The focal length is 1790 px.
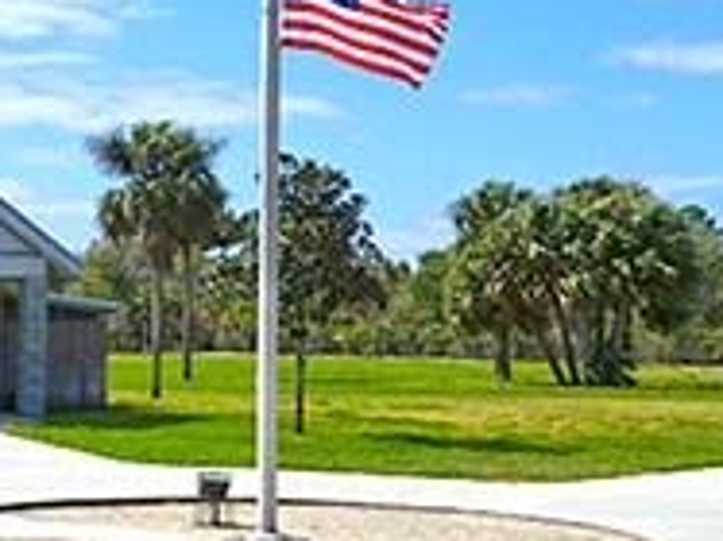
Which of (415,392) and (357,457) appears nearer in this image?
(357,457)

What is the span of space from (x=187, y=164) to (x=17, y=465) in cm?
3148

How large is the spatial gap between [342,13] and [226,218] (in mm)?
39951

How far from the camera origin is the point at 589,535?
54.0 feet

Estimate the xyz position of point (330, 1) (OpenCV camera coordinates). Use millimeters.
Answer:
(-256, -2232, 14843)

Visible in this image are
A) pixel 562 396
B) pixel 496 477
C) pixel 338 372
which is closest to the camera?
pixel 496 477

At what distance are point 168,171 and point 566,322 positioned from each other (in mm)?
14684

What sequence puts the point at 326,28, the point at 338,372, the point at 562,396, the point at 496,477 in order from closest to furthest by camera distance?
1. the point at 326,28
2. the point at 496,477
3. the point at 562,396
4. the point at 338,372

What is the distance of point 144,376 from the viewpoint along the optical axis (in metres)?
56.7

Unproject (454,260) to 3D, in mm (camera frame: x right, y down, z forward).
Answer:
(3096, -354, 61690)

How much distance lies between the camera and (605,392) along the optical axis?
51.9 m

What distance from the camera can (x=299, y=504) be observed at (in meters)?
18.4

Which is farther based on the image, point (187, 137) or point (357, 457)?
point (187, 137)

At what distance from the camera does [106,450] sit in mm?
24678

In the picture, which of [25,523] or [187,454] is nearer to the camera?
[25,523]

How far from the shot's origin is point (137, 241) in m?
54.7

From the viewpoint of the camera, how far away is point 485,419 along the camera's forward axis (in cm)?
3497

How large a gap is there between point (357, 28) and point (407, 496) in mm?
6249

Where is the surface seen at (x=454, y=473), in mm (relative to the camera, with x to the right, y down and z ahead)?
(1109, 2476, 22469)

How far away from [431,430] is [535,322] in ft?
96.3

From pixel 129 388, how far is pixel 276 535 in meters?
32.9

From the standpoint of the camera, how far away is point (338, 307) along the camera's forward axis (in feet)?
95.2

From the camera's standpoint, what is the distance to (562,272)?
57753 millimetres
